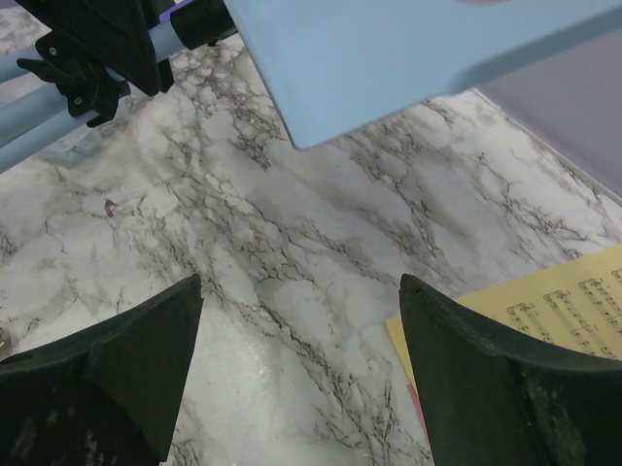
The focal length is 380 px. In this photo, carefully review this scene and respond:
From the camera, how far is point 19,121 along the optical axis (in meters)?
0.24

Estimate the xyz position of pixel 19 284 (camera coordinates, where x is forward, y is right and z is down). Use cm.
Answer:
(34.2, -26.8, 4.5)

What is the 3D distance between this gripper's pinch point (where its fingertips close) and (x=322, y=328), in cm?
19.0

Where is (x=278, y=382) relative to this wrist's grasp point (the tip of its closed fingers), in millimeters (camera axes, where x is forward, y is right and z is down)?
(152, -22, 97)

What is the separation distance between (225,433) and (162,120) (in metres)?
0.38

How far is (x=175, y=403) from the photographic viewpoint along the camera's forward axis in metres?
0.12

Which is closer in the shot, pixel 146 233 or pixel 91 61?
pixel 91 61

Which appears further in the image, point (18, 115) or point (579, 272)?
point (579, 272)

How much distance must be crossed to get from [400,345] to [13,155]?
1.048ft

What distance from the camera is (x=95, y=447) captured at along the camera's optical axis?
7.9 centimetres

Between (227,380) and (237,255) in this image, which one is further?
(237,255)

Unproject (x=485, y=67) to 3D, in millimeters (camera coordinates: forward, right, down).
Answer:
(119, 54, -53)

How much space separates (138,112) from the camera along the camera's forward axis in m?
0.49

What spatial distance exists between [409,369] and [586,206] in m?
0.29

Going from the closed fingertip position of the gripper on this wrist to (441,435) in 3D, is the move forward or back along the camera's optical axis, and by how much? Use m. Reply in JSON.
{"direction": "back", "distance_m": 0.048}

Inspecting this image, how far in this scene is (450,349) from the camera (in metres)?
0.09

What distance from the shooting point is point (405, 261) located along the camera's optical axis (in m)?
0.37

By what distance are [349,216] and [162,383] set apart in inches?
12.12

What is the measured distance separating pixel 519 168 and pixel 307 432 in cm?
37.8

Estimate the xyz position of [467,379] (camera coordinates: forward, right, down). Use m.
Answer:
(0.082, 0.034, 0.031)

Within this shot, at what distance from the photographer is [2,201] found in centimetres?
39.7

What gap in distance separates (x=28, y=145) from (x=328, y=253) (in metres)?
0.25

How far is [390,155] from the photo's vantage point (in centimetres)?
45.6

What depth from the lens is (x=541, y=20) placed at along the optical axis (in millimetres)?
120

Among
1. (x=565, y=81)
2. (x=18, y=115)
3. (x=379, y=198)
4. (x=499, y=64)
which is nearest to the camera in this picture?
(x=499, y=64)

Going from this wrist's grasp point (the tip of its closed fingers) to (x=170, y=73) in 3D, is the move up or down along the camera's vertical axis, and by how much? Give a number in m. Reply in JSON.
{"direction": "up", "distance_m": 0.133}

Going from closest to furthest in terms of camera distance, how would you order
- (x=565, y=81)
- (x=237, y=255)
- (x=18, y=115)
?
1. (x=18, y=115)
2. (x=237, y=255)
3. (x=565, y=81)
